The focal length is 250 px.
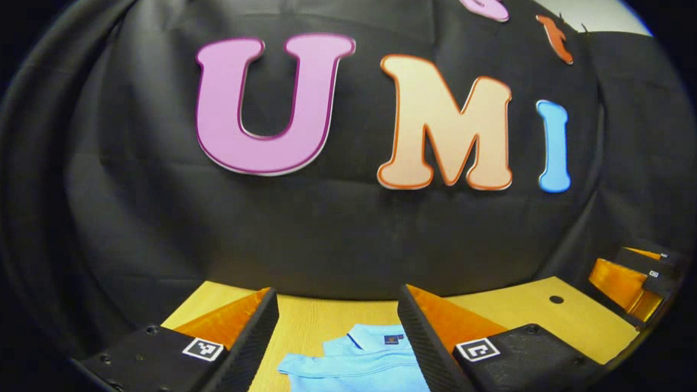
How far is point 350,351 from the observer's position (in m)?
0.346

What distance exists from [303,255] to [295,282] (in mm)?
90

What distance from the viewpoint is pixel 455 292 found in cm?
53.2

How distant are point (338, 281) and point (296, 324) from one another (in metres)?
0.140

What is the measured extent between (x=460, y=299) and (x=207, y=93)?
0.756 meters

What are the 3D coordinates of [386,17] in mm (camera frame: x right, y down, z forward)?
(84, -424, 373)

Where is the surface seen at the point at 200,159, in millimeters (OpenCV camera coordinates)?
(-277, -76, 388)

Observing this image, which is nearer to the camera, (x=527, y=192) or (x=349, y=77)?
(x=349, y=77)

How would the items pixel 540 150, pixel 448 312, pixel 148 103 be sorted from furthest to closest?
pixel 540 150, pixel 148 103, pixel 448 312

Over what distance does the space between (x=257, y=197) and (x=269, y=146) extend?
0.109m

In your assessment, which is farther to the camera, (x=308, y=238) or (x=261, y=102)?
(x=308, y=238)

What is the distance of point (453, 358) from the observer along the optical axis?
2.35 inches

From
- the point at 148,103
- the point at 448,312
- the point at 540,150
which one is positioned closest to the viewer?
the point at 448,312

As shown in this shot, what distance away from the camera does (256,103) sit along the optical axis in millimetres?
378

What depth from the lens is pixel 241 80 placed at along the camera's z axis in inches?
14.16

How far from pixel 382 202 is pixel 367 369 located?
33.4 centimetres

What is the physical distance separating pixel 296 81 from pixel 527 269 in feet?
2.575

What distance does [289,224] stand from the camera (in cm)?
44.2

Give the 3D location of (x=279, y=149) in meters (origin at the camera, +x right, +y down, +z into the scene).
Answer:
(-0.117, -0.090, 0.394)

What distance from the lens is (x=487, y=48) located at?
0.400 metres

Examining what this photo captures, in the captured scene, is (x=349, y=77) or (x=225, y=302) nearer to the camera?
(x=349, y=77)

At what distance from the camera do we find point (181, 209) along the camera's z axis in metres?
0.417

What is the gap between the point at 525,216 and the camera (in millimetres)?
470
